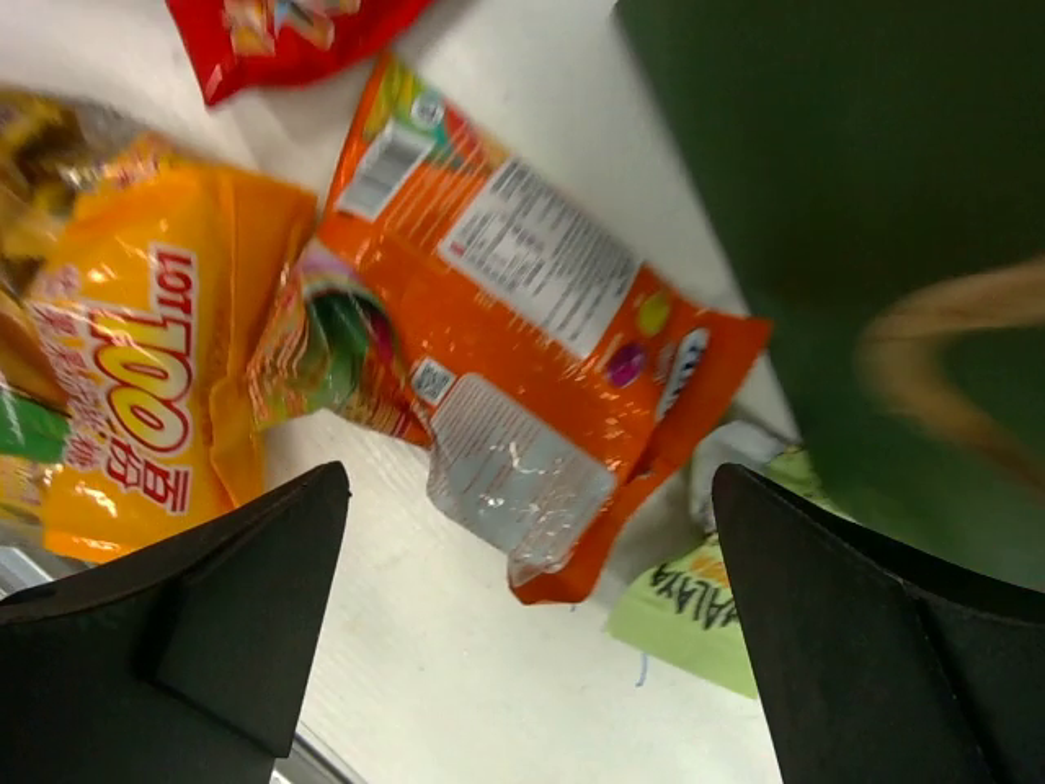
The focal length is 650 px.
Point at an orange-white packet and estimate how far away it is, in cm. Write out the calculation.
Location: (539, 311)
Opposite edges: (317, 231), (663, 482)
Size in the image = √((663 − 317)² + (482 − 231)²) = 427 px
Actual size ≈ 13.9 cm
Distance = focal length × actual size ÷ size in the image = 650 × 13.9 ÷ 427 = 21.2 cm
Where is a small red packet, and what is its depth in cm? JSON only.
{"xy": [278, 33], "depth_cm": 19.4}
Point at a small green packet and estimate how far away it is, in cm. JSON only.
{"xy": [686, 613], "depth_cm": 24.9}
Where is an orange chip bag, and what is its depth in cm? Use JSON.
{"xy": [147, 376], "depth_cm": 17.9}
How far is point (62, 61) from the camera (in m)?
0.217
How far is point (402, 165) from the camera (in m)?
0.209
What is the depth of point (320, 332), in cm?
19.7
